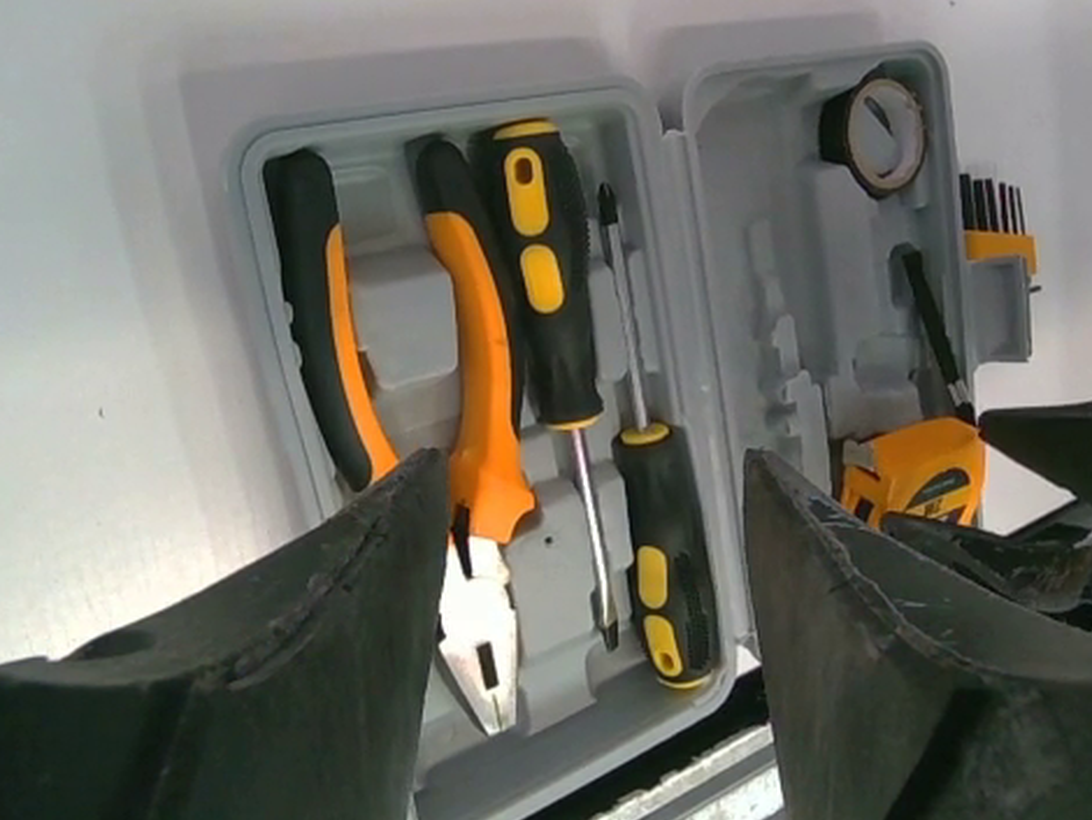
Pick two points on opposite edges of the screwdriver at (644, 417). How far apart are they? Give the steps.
True size ~ 15.5 cm
Edges: (607, 183), (687, 686)
Size in the image = sqrt((687 - 607)**2 + (686 - 183)**2) = 509 px
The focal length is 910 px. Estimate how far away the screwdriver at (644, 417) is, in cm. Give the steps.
Distance from the camera = focal length * true size / size in the image = 910 * 15.5 / 509 = 27.7 cm
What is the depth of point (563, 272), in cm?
24.1
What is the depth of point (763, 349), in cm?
30.6
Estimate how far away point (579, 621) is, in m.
0.267
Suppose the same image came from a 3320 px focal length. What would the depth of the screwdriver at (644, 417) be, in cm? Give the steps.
Distance from the camera = focal length * true size / size in the image = 3320 * 15.5 / 509 = 101.1 cm
